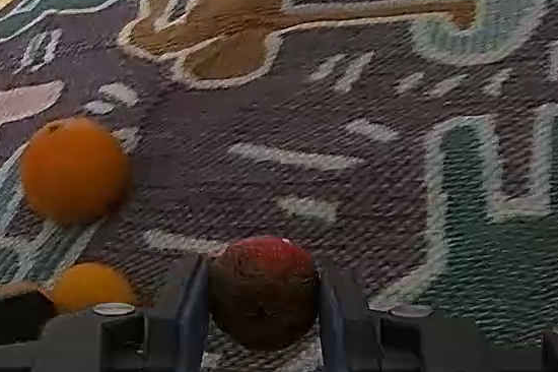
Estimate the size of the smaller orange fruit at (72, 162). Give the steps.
Actual span ≈ 3.9 cm
Edge pixels: (63, 119), (86, 222)
Span in pixels = √((86 − 63)² + (222 − 119)²) = 106 px
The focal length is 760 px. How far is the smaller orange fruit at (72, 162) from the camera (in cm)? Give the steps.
Distance from the camera = focal length × actual span ÷ span in pixels = 760 × 3.9 ÷ 106 = 28.0 cm
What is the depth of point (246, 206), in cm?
25.3
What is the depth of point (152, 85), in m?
0.342
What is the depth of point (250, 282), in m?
0.122
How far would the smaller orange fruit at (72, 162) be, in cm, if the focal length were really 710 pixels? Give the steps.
Distance from the camera = focal length × actual span ÷ span in pixels = 710 × 3.9 ÷ 106 = 26.1 cm
